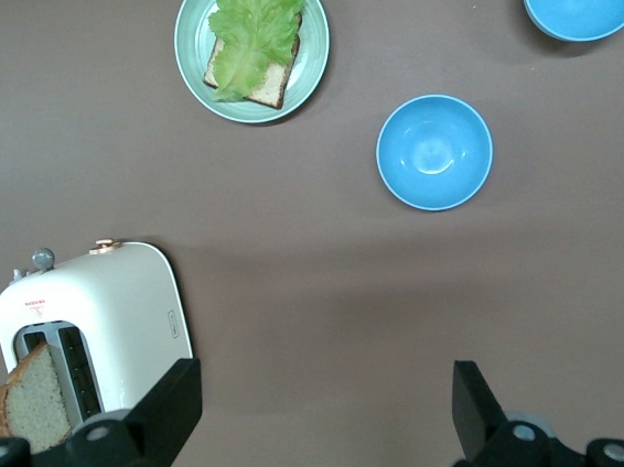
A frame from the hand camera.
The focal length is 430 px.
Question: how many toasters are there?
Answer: just one

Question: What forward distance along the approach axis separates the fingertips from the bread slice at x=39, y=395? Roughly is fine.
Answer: About 0.27 m.

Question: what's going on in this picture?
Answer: a robot gripper is over a grayish-brown surface with a white toaster holding bread, a plate with lettuce on bread, and blue bowls.

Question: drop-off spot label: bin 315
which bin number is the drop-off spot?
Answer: the drop-off spot is bin 315.

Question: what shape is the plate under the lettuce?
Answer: round

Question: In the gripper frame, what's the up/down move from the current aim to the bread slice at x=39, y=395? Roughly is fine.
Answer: Down 0.16 m.

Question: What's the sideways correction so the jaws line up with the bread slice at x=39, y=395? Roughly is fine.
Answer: Left 0.32 m.

